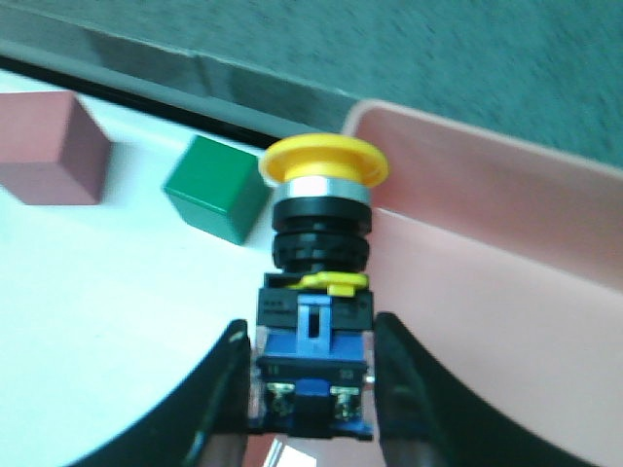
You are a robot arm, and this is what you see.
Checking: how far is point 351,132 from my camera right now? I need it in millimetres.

Estimated at 253 mm.

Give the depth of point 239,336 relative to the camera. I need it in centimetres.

About 10.0 cm from the camera.

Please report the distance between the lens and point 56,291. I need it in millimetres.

331 mm from the camera.

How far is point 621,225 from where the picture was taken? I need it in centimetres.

Approximately 25.2 cm.

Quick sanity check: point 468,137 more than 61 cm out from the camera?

nope

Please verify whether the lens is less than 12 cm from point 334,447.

nope

